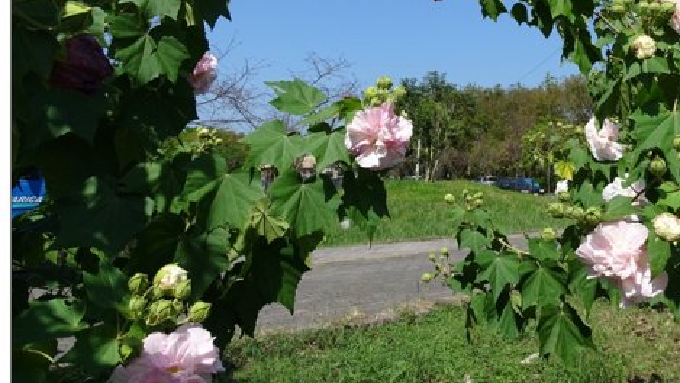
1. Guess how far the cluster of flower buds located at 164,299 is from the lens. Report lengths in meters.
Around 1.211 m.
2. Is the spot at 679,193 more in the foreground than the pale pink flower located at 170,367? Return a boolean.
False
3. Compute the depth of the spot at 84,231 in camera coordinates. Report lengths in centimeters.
Maybe 125.4 cm.
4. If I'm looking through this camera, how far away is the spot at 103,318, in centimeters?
Somewhere near 119.1 cm.
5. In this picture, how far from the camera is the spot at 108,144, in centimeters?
About 137.1 cm from the camera.
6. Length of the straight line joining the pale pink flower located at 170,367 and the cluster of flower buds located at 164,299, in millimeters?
Roughly 87 mm.
